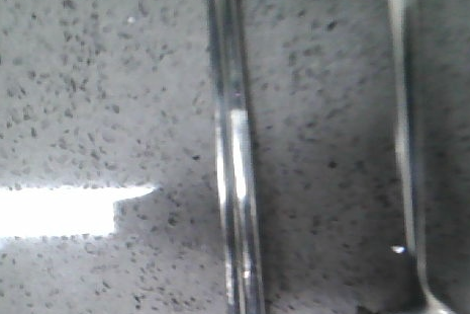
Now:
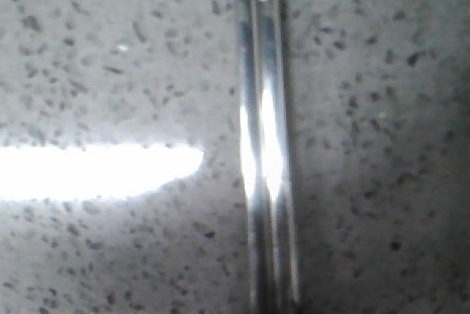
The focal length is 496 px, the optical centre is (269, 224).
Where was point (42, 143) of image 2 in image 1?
[76, 91]
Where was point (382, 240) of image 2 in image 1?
[323, 160]
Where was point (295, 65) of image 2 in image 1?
[250, 31]
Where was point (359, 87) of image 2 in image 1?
[296, 46]
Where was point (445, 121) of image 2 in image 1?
[358, 68]
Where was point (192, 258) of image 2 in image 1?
[183, 177]
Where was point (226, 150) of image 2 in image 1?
[206, 93]
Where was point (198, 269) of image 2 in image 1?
[188, 186]
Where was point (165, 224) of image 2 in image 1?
[163, 151]
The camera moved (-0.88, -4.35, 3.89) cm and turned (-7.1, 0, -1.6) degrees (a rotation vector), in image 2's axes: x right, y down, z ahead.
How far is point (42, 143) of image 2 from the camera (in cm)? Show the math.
Match in image 1: (76, 91)
Lens distortion: small
With the camera's turn undone = (76, 91) rotated by (7.1, 0, 1.6) degrees = (72, 17)
Parallax in y = 17 − 143 = -126 px
Pixels from centre = 17 − 224 = -207 px
Depth = (focal length × move down − pixels from centre × move ahead) / parallax = (496 × (-4.35) − (-207) × 3.89) / (-126) = (-2157.6 − (-805.23)) / (-126) = -1352.37 / (-126) = 10.7 cm
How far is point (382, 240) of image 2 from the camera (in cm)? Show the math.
Match in image 1: (323, 160)
Lens distortion: small
With the camera's turn undone = (323, 160) rotated by (7.1, 0, 1.6) degrees = (327, 98)
Parallax in y = 98 − 240 = -142 px
Pixels from centre = 98 − 224 = -126 px
Depth = (focal length × move down − pixels from centre × move ahead) / parallax = (496 × (-4.35) − (-126) × 3.89) / (-142) = (-2157.6 − (-490.14)) / (-142) = -1667.46 / (-142) = 11.7 cm
